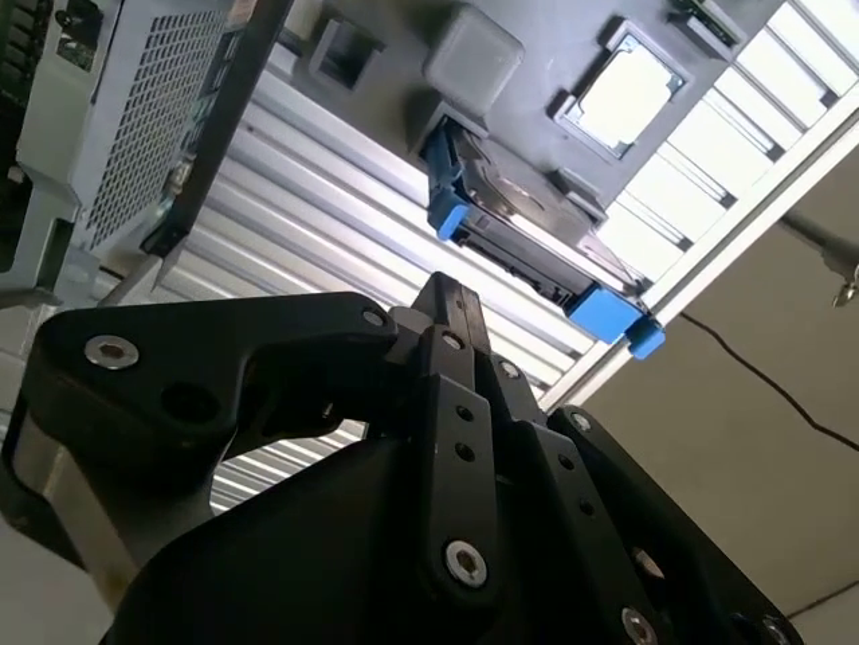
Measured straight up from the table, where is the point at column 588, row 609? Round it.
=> Around 32 centimeters
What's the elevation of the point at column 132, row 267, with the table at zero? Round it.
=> Around 8 centimeters
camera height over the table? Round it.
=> Around 35 centimeters
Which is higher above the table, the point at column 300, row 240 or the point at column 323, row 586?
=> The point at column 323, row 586
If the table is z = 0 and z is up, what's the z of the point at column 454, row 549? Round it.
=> Around 31 centimeters
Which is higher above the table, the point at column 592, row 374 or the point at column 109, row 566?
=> The point at column 109, row 566
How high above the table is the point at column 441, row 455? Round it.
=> Around 29 centimeters
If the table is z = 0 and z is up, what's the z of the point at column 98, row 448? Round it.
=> Around 30 centimeters
